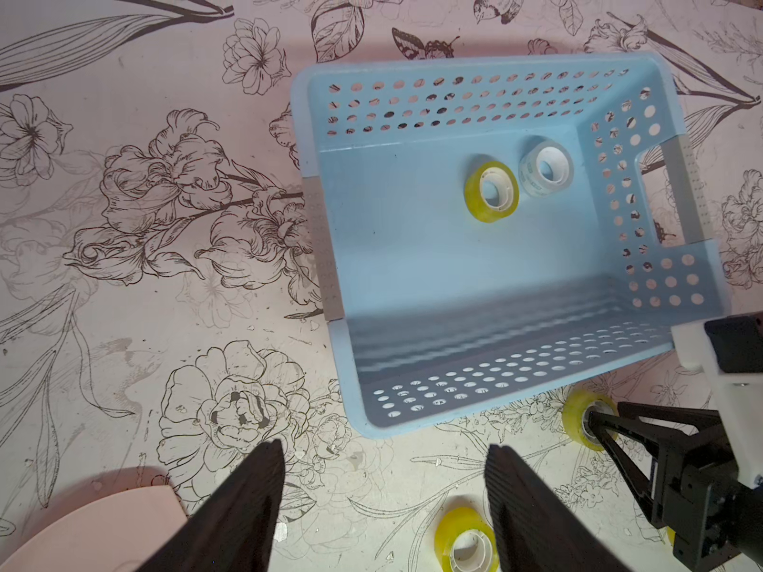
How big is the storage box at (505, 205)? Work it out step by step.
Real size ~ 21.0 cm
Edges: (473, 58), (547, 390)
Size in the image = sqrt((547 - 473)**2 + (390 - 58)**2) = 340 px
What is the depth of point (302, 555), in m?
0.239
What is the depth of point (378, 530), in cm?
25.1
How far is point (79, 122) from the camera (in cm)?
24.0
